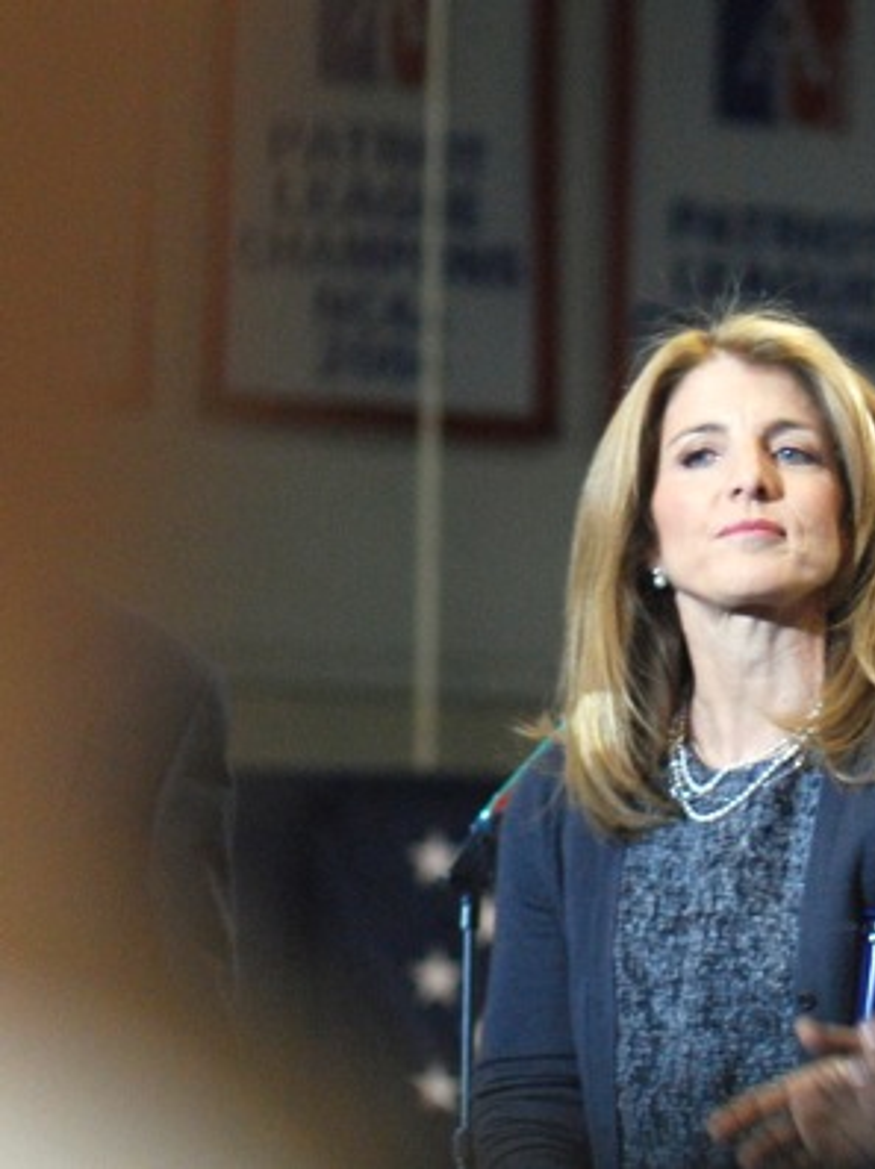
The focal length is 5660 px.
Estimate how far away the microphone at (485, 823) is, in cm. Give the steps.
Opposite edges: (546, 735), (472, 894)
Real span parallel to the image plane ≈ 14.8 cm
Span in the image = √((546 - 472)² + (894 - 735)²) = 175 px
Distance = focal length · real span / span in the image = 5660 · 14.8 / 175 = 478.7 cm
